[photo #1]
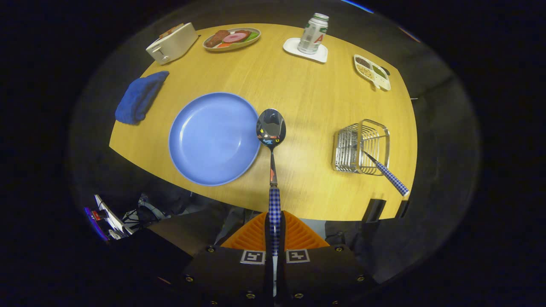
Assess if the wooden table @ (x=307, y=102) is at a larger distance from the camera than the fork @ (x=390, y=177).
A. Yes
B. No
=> A.
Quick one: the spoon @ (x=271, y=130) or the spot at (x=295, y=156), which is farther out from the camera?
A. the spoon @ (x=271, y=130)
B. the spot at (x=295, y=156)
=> B.
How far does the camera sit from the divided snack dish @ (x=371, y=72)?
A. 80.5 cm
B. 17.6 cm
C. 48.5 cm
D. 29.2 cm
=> D.
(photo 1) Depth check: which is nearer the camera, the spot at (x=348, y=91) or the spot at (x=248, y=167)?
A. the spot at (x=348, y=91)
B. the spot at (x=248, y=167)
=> B.
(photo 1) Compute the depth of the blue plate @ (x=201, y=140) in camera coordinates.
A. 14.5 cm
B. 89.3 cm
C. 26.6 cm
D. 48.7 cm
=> C.
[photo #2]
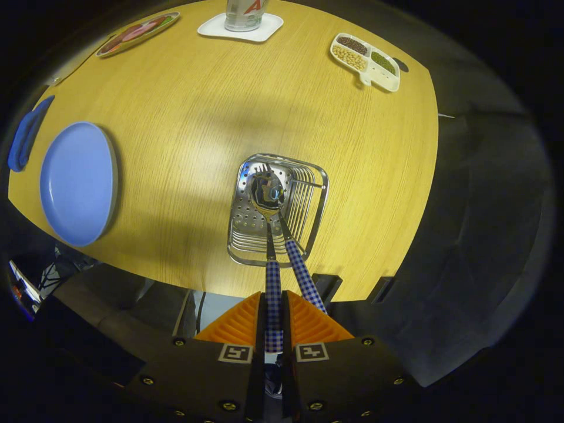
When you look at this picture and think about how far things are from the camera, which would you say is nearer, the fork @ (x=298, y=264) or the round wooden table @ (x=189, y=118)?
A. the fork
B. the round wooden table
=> A.
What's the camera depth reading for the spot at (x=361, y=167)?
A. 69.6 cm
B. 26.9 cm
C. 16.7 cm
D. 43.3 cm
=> B.
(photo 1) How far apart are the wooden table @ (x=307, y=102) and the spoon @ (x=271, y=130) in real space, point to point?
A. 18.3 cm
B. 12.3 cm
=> A.
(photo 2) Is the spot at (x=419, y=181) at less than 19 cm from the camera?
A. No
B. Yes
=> A.
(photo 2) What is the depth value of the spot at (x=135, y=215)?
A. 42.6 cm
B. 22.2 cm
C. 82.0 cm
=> B.
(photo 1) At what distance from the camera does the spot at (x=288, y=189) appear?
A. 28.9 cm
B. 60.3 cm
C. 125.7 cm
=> A.
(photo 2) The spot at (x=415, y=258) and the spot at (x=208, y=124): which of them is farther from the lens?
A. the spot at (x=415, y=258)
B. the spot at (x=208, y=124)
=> A.
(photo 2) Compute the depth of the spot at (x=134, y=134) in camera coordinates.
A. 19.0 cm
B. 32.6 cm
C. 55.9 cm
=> A.
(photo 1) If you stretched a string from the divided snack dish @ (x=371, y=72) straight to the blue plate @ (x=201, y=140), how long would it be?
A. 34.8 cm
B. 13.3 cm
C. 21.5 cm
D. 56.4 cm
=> D.
